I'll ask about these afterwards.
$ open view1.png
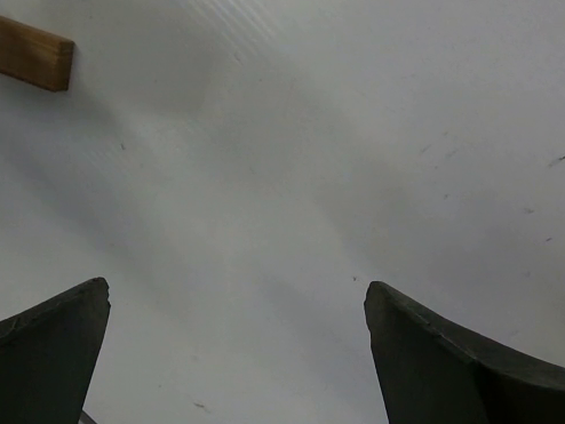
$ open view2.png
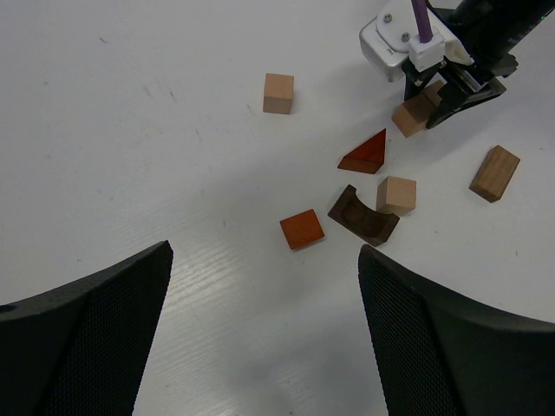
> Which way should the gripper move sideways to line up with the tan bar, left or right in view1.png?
left
